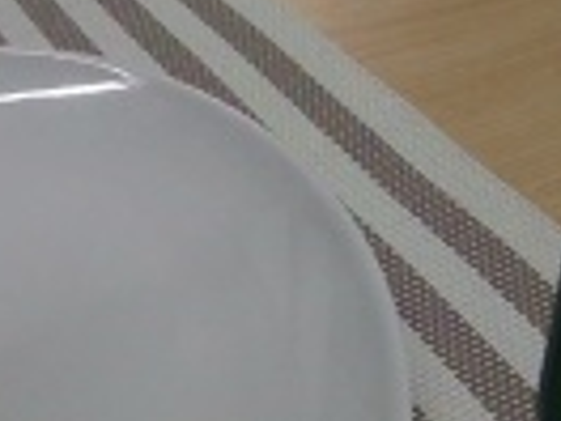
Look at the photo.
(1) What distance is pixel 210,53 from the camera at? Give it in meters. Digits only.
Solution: 0.281
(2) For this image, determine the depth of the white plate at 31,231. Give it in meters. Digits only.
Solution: 0.218
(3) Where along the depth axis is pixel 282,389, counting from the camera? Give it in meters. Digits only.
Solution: 0.191
